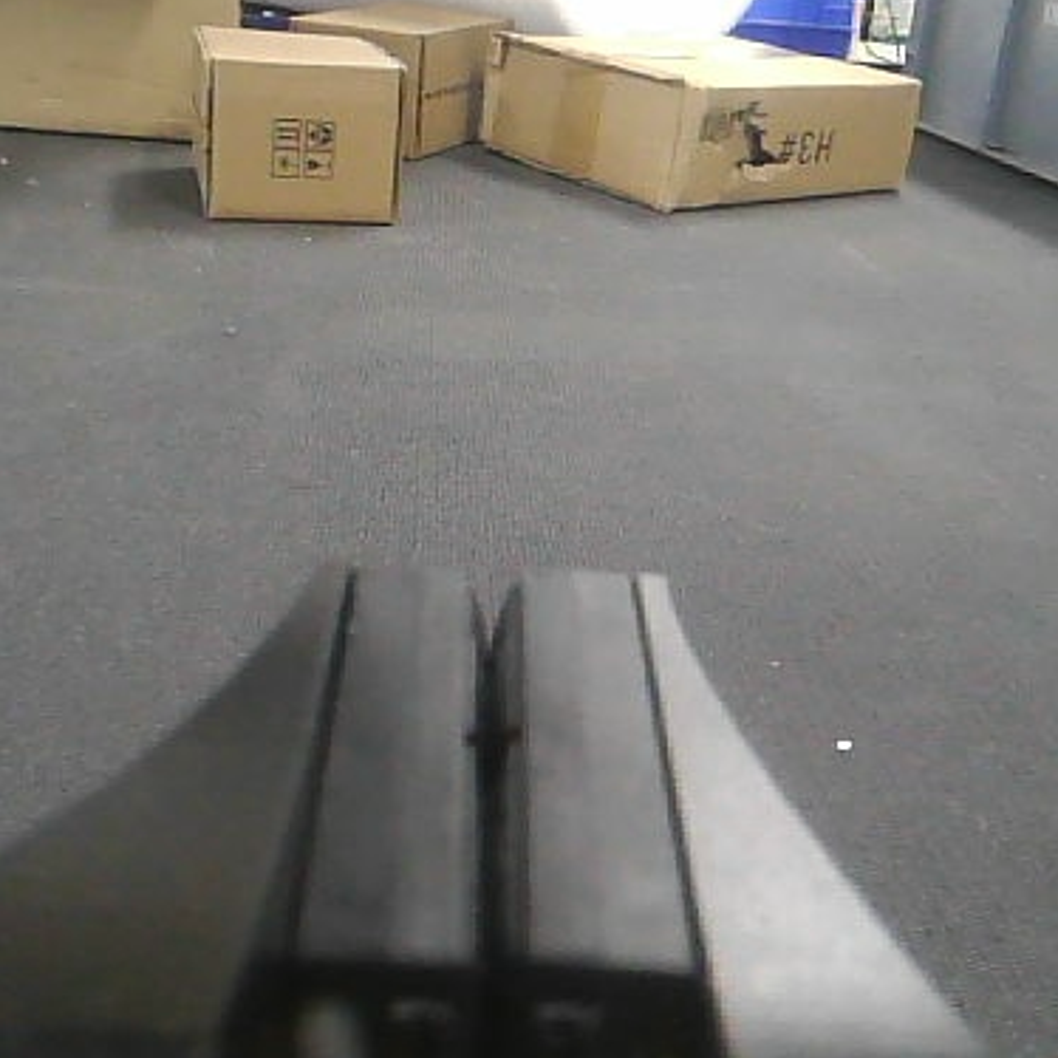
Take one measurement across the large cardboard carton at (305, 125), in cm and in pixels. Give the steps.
Physical size: about 11.6 cm
Edge pixels: (197, 122), (400, 128)
Apparent size = sqrt((400 - 197)^2 + (128 - 122)^2) = 203 px
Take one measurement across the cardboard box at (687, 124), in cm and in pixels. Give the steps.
Physical size: about 31.2 cm
Edge pixels: (485, 118), (911, 132)
Apparent size = sqrt((911 - 485)^2 + (132 - 118)^2) = 426 px
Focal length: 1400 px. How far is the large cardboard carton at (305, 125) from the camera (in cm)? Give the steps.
Depth = focal length * physical size / apparent size = 1400 * 11.6 / 203 = 80.0 cm
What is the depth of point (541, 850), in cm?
8.2
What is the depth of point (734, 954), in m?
0.074
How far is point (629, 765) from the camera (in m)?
0.093
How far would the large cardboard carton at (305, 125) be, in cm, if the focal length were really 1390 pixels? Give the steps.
Depth = focal length * physical size / apparent size = 1390 * 11.6 / 203 = 79.4 cm
